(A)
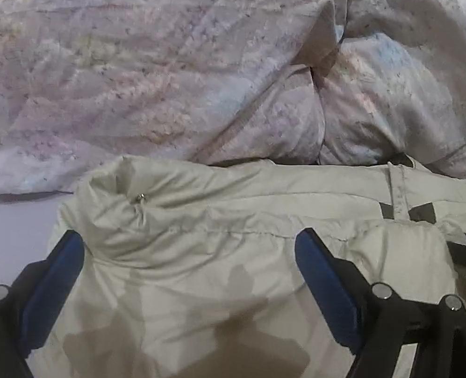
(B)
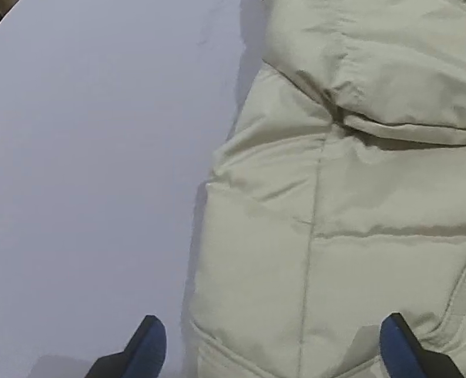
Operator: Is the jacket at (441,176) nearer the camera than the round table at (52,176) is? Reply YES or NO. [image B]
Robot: YES
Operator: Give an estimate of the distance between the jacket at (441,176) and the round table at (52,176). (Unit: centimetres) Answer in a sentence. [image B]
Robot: I'd say 22.4 cm.
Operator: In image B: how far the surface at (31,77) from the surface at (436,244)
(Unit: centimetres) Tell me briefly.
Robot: Around 31.9 cm.
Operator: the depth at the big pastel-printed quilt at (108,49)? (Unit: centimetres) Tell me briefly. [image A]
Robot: 18.8 cm or so.
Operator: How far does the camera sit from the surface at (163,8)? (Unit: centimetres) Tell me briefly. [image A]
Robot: About 18.3 cm from the camera.
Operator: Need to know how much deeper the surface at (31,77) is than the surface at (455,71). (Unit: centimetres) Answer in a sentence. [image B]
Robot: I'd say 11.1 cm.
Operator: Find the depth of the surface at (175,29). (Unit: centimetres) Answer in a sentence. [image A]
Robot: I'd say 19.5 cm.
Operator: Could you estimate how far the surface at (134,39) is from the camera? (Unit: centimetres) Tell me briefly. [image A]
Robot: Roughly 19.0 cm from the viewpoint.
